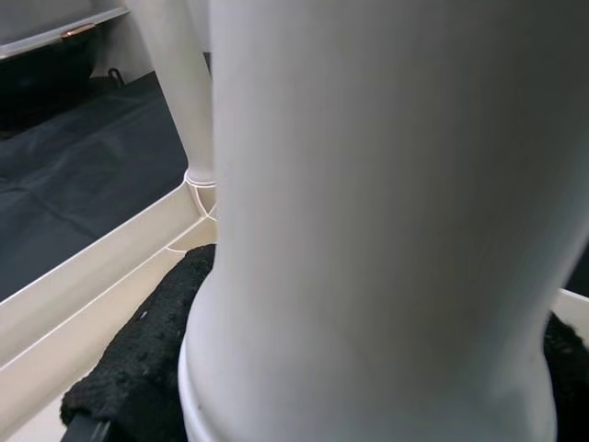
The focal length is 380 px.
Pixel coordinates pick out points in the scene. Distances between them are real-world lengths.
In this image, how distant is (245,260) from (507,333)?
0.047 meters

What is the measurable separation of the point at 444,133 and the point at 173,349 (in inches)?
2.23

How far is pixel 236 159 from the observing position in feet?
0.214

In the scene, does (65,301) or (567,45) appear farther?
(65,301)

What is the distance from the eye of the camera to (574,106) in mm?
51

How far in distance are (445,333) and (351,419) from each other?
0.022 m

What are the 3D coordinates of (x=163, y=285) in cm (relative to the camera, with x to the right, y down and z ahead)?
(-2.8, 1.4, 7.9)

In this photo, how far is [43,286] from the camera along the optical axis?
0.878 ft

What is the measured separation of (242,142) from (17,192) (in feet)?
1.646

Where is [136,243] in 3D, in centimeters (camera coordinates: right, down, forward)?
(-13.0, 1.9, 30.1)

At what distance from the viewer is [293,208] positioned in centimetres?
6.0

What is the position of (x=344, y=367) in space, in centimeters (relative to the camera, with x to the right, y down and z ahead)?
(0.8, 2.5, 6.4)

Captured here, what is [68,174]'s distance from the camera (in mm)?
459

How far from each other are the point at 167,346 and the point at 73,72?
918mm

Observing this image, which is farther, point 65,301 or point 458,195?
point 65,301

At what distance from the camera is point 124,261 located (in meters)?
0.295

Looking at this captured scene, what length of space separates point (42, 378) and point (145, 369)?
22.7 centimetres

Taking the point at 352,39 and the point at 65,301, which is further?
the point at 65,301

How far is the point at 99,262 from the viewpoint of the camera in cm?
28.8

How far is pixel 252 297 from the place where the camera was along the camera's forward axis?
67 mm

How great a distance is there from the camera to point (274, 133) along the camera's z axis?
5.8 cm
